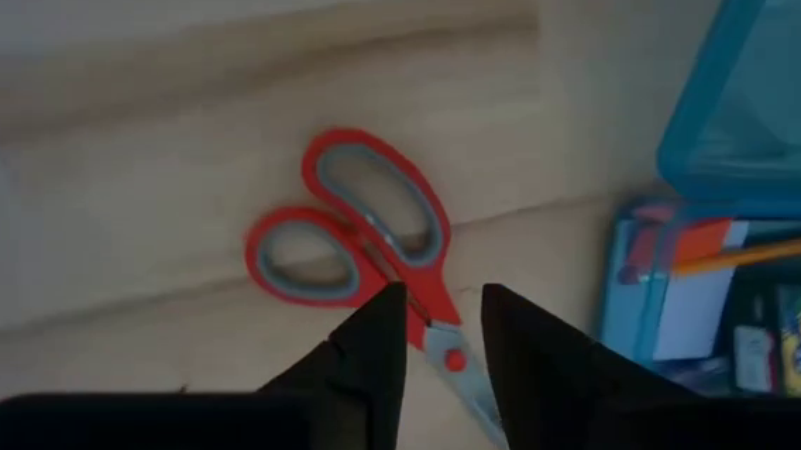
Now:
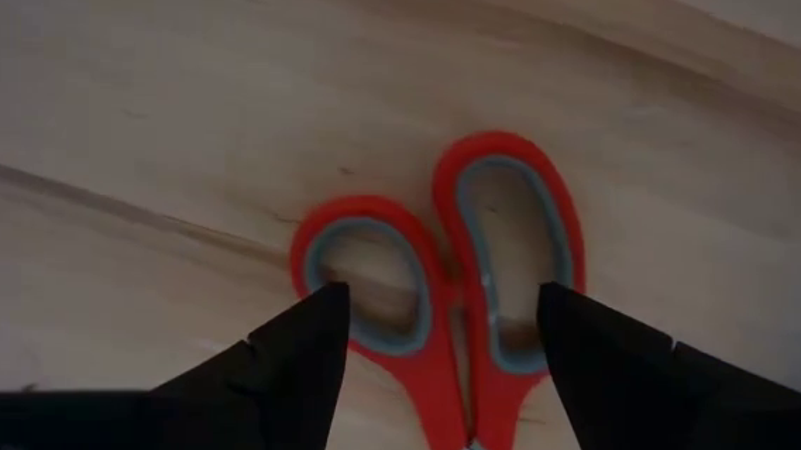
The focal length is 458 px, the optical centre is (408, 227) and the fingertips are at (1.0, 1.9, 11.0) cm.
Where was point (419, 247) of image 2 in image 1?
[322, 224]
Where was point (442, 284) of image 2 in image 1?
[347, 237]
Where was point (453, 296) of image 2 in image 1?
[360, 240]
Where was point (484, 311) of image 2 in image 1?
[381, 238]
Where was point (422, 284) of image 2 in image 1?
[337, 245]
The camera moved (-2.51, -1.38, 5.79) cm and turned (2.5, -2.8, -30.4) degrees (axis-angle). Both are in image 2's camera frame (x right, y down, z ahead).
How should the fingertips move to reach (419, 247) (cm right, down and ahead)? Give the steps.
Match in image 1: (322, 224)
Lens distortion: small
Without the rotation = (322, 224) rotated by (-2.5, 2.8, 30.4) degrees = (352, 206)
Shift in x = 352 - 419 = -67 px
Pixels from centre = 352 - 408 = -56 px
Depth = (focal length · move right - pixels from centre · move ahead) / shift = (458 · (-2.51) - (-56) · 5.79) / (-67) = (-1149.58 - (-324.24)) / (-67) = -825.34 / (-67) = 12.3 cm
Right of the camera = (x - centre x) · depth / focal length = (419 - 408) · 12.3 / 458 = 0.3 cm
Down from the camera = (y - centre y) · depth / focal length = (247 - 227) · 12.3 / 458 = 0.5 cm
Offset = (right, down, depth) - fingertips = (0.3, 0.5, 12.3) - (1.0, 1.9, 11.0) = (-0.7, -1.4, 1.3) cm
Is that point where the fingertips would close? no
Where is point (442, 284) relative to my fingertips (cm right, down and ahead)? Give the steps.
Match in image 1: (347, 237)
Lens distortion: small
Without the rotation = (347, 237) rotated by (-2.5, 2.8, 30.4) degrees = (367, 230)
Shift in x = 367 - 442 = -75 px
Pixels from centre = 367 - 408 = -41 px
Depth = (focal length · move right - pixels from centre · move ahead) / shift = (458 · (-2.51) - (-41) · 5.79) / (-75) = (-1149.58 - (-237.39)) / (-75) = -912.19 / (-75) = 12.2 cm
Right of the camera = (x - centre x) · depth / focal length = (442 - 408) · 12.2 / 458 = 0.9 cm
Down from the camera = (y - centre y) · depth / focal length = (284 - 227) · 12.2 / 458 = 1.5 cm
Offset = (right, down, depth) - fingertips = (0.9, 1.5, 12.2) - (1.0, 1.9, 11.0) = (-0.1, -0.4, 1.2) cm
Is that point where the fingertips would close? maybe
